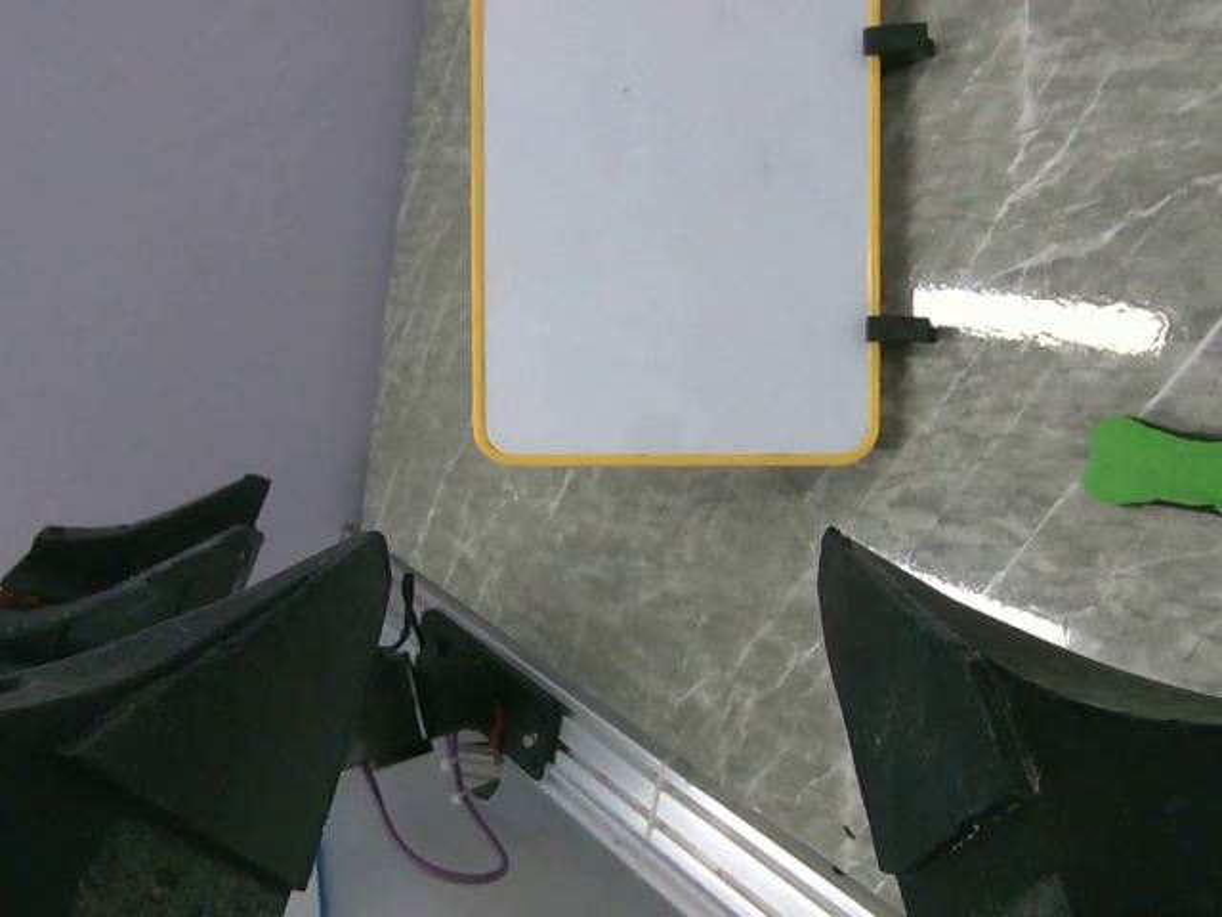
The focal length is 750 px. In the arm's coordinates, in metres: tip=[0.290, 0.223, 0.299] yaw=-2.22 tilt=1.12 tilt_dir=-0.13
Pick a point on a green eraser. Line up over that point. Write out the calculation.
Green eraser: pixel (1142, 463)
Going straight down, the gripper lands at: (1056, 503)
Offset right in the picture: about 0.037 m
Offset up in the picture: about 0.018 m
Picture right, in the arm's axes = (cos(yaw), sin(yaw)) = (cos(-2.22), sin(-2.22)) = (-0.605, -0.797)
Picture up, in the arm's axes = (-sin(yaw), cos(yaw)) = (0.797, -0.605)
Move = offset right * picture right + offset up * picture up = 0.037 * (-0.605, -0.797) + 0.018 * (0.797, -0.605) = (-0.008, -0.040) m
New position = tip + move = (0.290, 0.223) + (-0.008, -0.040) = (0.282, 0.183) m
Distance to move = sqrt((-0.008)^2 + (-0.040)^2) = 0.041 m
Already lined up (within 0.02 m)? 0.041 >= 0.02, so no
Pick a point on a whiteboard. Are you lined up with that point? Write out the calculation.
Whiteboard: pixel (676, 151)
Going straight down, the gripper lands at: (1056, 503)
Offset right in the picture: about -0.144 m
Offset up in the picture: about 0.178 m
Picture right, in the arm's axes = (cos(yaw), sin(yaw)) = (cos(-2.22), sin(-2.22)) = (-0.605, -0.797)
Picture up, in the arm's axes = (-sin(yaw), cos(yaw)) = (0.797, -0.605)
Move = offset right * picture right + offset up * picture up = -0.144 * (-0.605, -0.797) + 0.178 * (0.797, -0.605) = (0.229, 0.007) m
New position = tip + move = (0.290, 0.223) + (0.229, 0.007) = (0.519, 0.230) m
Distance to move = sqrt(0.229^2 + 0.007^2) = 0.229 m
Lined up (within 0.02 m)? 0.229 >= 0.02, so no
